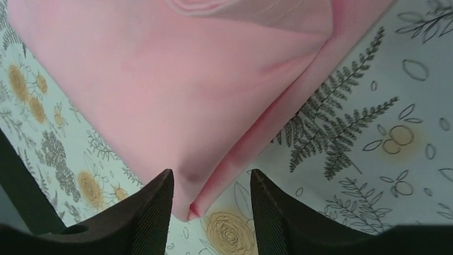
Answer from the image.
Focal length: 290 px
To be level with the pink cloth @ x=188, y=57, the gripper must still advance 2 in.
